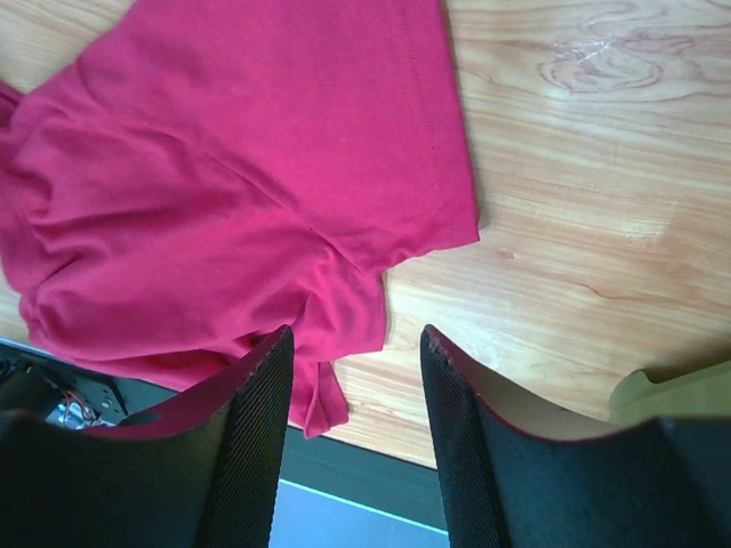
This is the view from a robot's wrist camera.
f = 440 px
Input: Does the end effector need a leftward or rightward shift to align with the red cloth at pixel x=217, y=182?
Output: left
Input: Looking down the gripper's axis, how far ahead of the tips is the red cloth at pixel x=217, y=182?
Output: 12.3 cm
